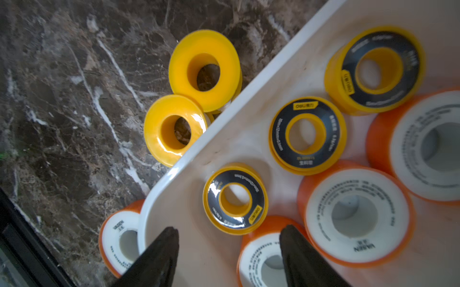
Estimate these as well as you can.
Measure how far the orange-rimmed roll near column 261, row 248 is from the gripper's fingertips. Measure in cm.
5.2 centimeters.
Is the gripper currently to the right of the storage box near column 244, row 129, so that it must move left?
No.
What distance along the pointing axis separates the jaws from the storage box near column 244, row 129? Measure in cm.
7.1 centimeters.
